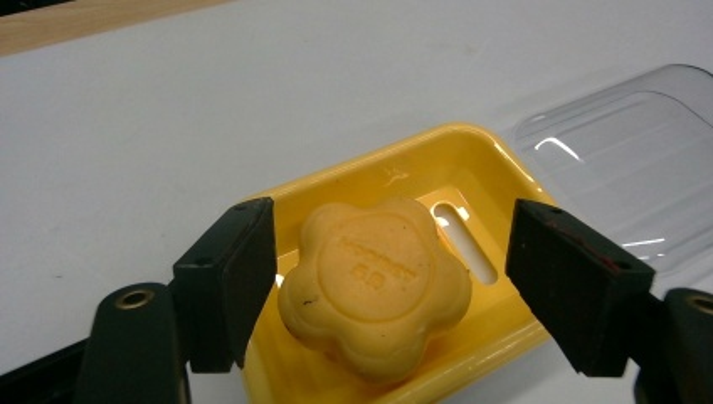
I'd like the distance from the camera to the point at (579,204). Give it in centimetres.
18.4 centimetres, roughly.
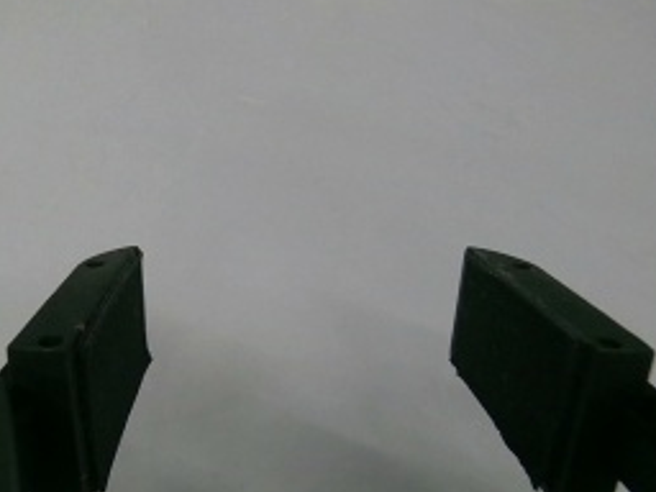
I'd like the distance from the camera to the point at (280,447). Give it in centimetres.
11.7 centimetres, roughly.
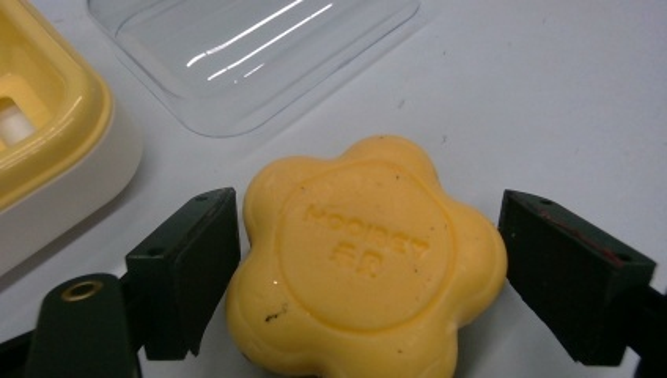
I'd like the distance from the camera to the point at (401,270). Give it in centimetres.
6.9 centimetres, roughly.
